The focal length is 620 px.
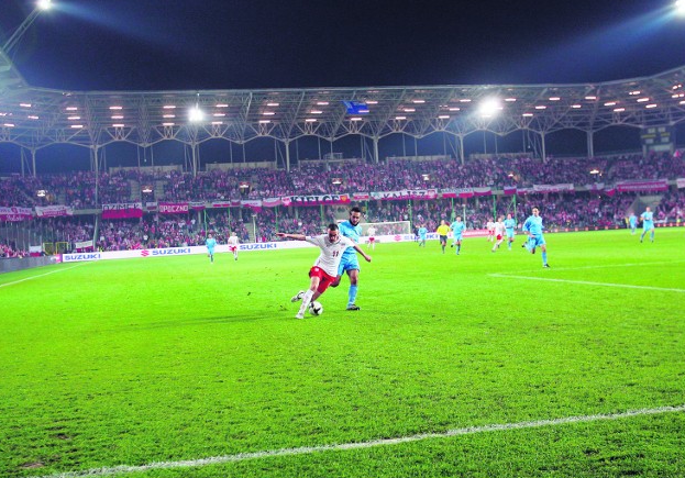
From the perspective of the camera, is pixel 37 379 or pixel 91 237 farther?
pixel 91 237

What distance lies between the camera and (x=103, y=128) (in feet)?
220

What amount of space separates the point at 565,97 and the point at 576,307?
211ft

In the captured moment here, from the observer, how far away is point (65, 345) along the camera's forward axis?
406 inches

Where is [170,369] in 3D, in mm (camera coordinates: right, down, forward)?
(-2212, 1687, 8004)

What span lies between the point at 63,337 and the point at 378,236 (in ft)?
169

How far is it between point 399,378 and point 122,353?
4662 millimetres

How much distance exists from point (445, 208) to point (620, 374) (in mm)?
68191

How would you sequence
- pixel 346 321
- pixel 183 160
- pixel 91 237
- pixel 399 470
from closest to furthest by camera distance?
pixel 399 470 < pixel 346 321 < pixel 91 237 < pixel 183 160

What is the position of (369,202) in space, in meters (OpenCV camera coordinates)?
(3.24, -4.28, 72.98)

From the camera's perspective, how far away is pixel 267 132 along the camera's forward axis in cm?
7254

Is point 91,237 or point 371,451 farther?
point 91,237

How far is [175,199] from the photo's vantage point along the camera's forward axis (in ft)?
222

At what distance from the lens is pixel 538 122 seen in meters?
78.8

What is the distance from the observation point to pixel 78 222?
66820 millimetres

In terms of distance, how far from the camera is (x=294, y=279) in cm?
2154

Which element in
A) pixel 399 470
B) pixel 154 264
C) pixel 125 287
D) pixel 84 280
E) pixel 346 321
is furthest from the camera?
pixel 154 264

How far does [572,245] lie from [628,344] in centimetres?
2997

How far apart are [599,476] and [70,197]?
228 feet

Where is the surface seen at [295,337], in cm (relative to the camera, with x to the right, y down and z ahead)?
(-76, 159, 999)

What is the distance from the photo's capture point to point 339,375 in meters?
7.18

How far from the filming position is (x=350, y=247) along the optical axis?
13485 mm
